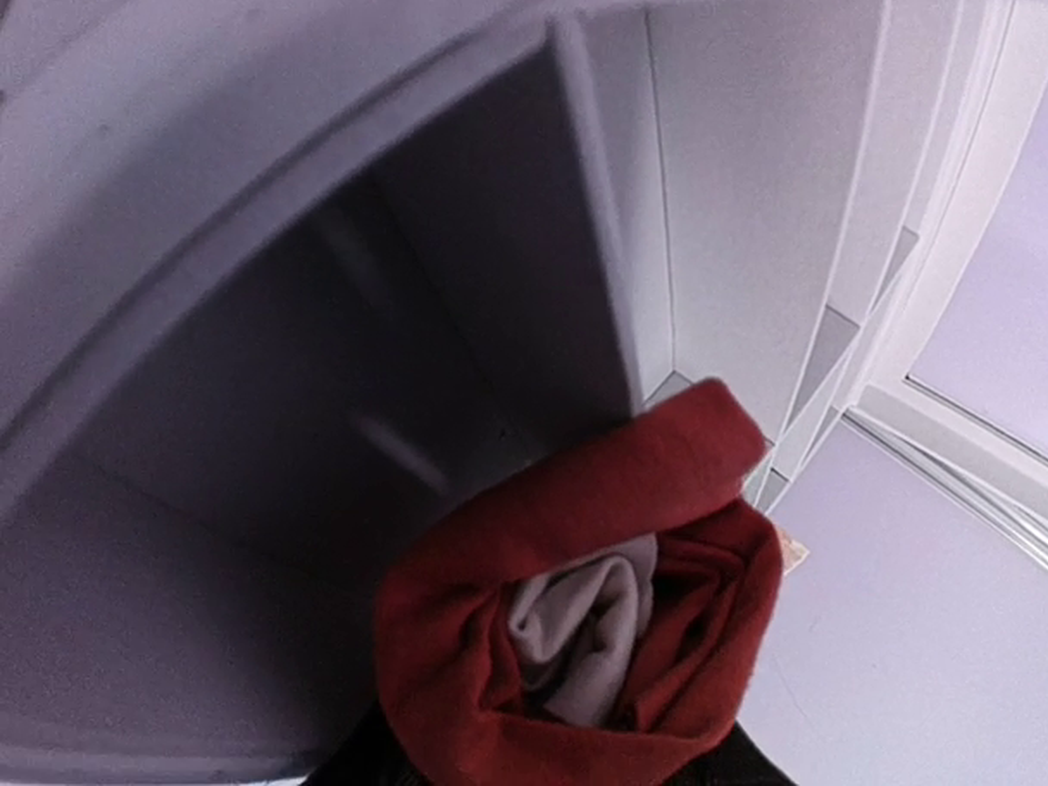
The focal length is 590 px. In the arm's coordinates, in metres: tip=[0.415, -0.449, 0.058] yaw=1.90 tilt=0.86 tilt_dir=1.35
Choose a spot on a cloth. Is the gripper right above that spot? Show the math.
Cloth: pixel (580, 614)
Going straight down, the gripper lands at: (385, 494)
Gap right in the image ≈ 0.003 m
Gap up in the image ≈ 0.031 m (measured in the arm's xy plane; from this camera angle, the point appears below the landing spot)
Image right, in the arm's axes = (cos(yaw), sin(yaw)) = (cos(1.90), sin(1.90)) = (-0.323, 0.946)
Image up, in the arm's axes = (-sin(yaw), cos(yaw)) = (-0.946, -0.323)
Move = gap right · image right + gap up · image up = 0.003 · (-0.323, 0.946) + 0.031 · (-0.946, -0.323) = (-0.030, -0.007) m
Goal = tip + move = (0.415, -0.449) + (-0.030, -0.007) = (0.385, -0.456) m
Length of the move = √((-0.030)² + (-0.007)²) = 0.031 m
Lined up (within 0.02 m)? 0.031 ≥ 0.02, so no
